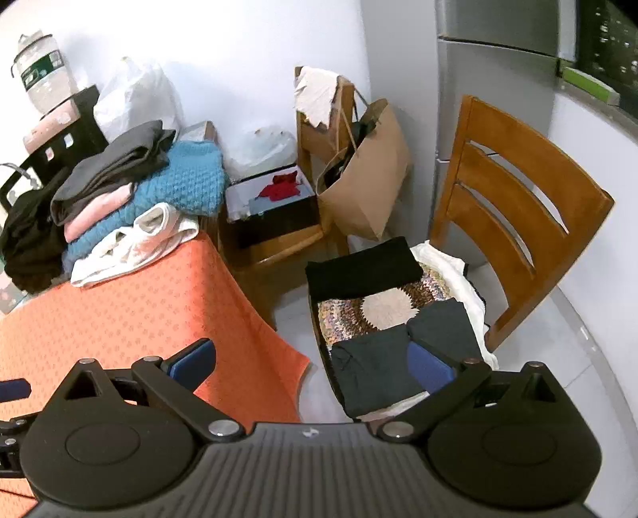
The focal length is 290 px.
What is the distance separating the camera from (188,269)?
1.605ft

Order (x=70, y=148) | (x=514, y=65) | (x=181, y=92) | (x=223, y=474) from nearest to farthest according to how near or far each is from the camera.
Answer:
(x=223, y=474) → (x=514, y=65) → (x=70, y=148) → (x=181, y=92)

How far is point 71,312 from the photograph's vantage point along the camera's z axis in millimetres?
478

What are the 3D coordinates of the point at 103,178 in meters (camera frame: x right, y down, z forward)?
(-0.374, -0.183, 0.427)

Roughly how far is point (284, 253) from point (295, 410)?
0.55 metres

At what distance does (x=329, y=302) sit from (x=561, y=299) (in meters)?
1.25

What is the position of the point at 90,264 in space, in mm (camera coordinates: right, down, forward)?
(-450, -29, 496)

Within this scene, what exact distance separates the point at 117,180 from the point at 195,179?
0.15m

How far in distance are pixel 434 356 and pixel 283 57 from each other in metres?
1.33

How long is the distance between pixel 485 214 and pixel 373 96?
0.91 meters

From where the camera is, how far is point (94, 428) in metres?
0.05

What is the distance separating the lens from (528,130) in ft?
1.37

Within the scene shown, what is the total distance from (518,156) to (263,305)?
110.9 centimetres

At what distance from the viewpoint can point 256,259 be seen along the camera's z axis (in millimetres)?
1015

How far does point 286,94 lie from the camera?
1118 mm

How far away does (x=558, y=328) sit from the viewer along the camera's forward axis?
1.02 meters

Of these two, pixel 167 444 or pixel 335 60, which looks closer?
pixel 167 444

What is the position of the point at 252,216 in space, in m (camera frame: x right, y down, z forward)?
(-0.186, -0.206, 0.960)

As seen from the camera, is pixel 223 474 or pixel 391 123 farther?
pixel 391 123

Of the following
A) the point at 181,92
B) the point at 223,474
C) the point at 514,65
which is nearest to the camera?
the point at 223,474

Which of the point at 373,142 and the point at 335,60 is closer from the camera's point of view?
the point at 373,142

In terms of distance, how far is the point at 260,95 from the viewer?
1097 millimetres

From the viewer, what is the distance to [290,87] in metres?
1.10
